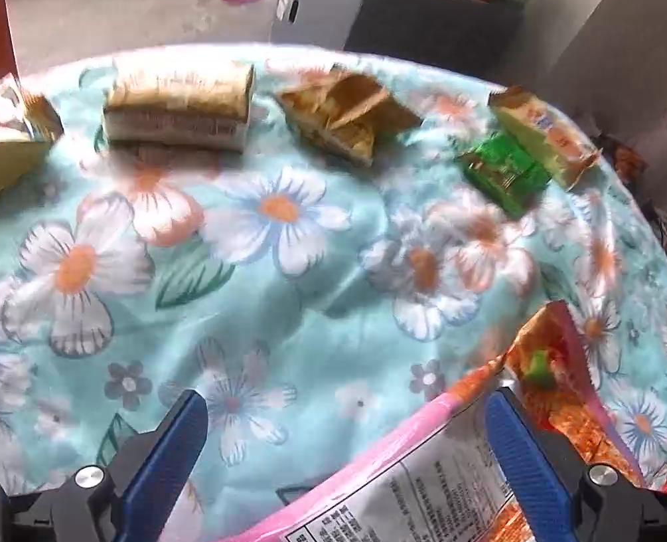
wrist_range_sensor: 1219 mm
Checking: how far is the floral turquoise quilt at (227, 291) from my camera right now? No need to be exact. About 6 in from the camera.
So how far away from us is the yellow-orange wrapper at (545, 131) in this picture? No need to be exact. The depth is 11 in.
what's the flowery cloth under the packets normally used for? It's normally used to cover and protect a table or similar surface.
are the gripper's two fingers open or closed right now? open
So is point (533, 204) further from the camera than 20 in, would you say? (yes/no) No
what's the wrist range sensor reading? 1219 mm
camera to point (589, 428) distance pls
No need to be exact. I'd say 7 in.
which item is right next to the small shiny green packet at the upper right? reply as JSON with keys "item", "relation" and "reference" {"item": "yellow-brown packet", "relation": "next to", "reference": "green packet"}
